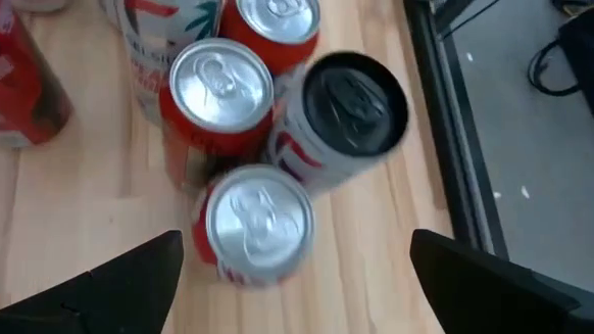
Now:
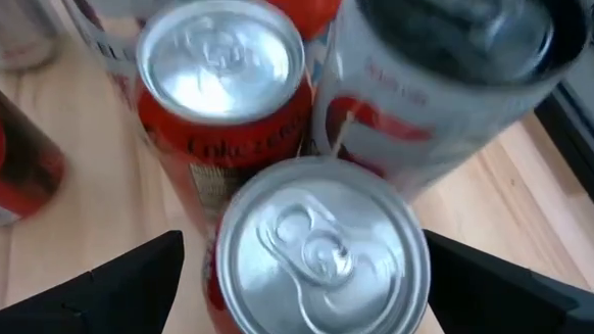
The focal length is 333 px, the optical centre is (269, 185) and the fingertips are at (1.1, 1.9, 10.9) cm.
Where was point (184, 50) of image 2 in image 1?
[199, 75]
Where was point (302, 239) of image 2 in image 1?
[252, 209]
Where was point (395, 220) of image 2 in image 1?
[303, 207]
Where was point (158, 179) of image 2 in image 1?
[147, 134]
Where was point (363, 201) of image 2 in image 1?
[290, 195]
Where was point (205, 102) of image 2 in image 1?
[206, 114]
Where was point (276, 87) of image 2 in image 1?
[252, 113]
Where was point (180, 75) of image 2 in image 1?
[193, 90]
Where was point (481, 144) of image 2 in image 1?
[349, 175]
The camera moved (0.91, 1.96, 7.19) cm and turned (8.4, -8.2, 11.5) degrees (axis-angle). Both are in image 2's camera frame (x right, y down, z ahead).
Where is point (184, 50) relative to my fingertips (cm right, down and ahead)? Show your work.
In image 1: (199, 75)
Lens distortion: small
Corrected for the turn = (199, 75) rotated by (-8.4, 8.2, -11.5) degrees = (234, 139)
Parallax in y = 139 − 50 = 89 px
Pixels from centre = 139 − 185 = -46 px
Depth = (focal length × move down − pixels from centre × move ahead) ÷ parallax = (333 × 1.96 − (-46) × 7.19) ÷ 89 = (652.68 − (-330.74)) ÷ 89 = 983.42 ÷ 89 = 11.0 cm
Right of the camera = (x − centre x) × depth ÷ focal length = (184 − 269) × 11.0 ÷ 333 = -2.8 cm
Down from the camera = (y − centre y) × depth ÷ focal length = (50 − 185) × 11.0 ÷ 333 = -4.5 cm
Offset = (right, down, depth) − fingertips = (-2.8, -4.5, 11.0) − (1.1, 1.9, 10.9) = (-3.9, -6.4, 0.1) cm
Between the fingers? no
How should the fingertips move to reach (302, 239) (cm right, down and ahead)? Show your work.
In image 1: (252, 209)
Lens distortion: small, but the parallax is too slight for a reliable depth
Depth ≈ 8.5 cm
Right of the camera = (x − centre x) × depth ÷ focal length = (302 − 269) × 8.5 ÷ 333 = 0.8 cm
Down from the camera = (y − centre y) × depth ÷ focal length = (239 − 185) × 8.5 ÷ 333 = 1.4 cm
Offset = (right, down, depth) − fingertips = (0.8, 1.4, 8.5) − (1.1, 1.9, 10.9) = (-0.3, -0.5, -2.4) cm
Between the fingers? maybe
